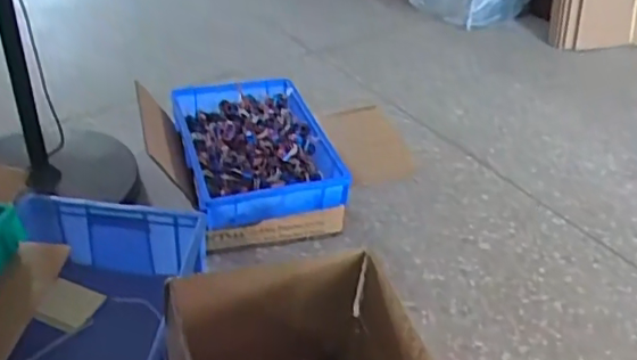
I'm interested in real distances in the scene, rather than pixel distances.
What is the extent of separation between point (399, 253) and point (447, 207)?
8.00 inches

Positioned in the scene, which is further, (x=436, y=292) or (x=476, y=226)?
(x=476, y=226)

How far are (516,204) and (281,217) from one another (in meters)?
0.585

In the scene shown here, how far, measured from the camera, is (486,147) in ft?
5.464

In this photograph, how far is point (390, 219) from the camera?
148.4 centimetres

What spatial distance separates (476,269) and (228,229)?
51.8cm

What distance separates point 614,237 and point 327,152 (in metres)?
0.697

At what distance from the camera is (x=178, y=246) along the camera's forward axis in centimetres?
122.6

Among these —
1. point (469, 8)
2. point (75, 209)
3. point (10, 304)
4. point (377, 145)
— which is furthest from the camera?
point (469, 8)

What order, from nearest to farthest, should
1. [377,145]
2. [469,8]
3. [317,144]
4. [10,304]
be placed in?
[10,304]
[317,144]
[377,145]
[469,8]

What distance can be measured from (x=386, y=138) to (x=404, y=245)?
0.283 m

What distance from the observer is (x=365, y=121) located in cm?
155.4

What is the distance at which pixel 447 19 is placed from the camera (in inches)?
84.70

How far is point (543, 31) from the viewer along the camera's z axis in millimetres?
2275

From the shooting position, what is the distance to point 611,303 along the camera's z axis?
4.295 feet

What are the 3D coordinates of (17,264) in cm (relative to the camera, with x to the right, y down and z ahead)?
(-48.4, 13.6, 106.0)

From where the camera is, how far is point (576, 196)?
1.604 metres

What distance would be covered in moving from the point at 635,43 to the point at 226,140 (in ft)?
5.307

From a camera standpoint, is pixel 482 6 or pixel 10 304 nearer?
pixel 10 304

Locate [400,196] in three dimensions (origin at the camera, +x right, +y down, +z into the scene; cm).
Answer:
(19.1, 3.8, 152.4)

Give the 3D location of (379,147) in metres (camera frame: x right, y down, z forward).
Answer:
(0.144, -0.077, 1.558)

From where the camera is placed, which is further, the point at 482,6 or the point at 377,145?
the point at 482,6

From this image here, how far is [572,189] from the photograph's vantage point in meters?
1.629
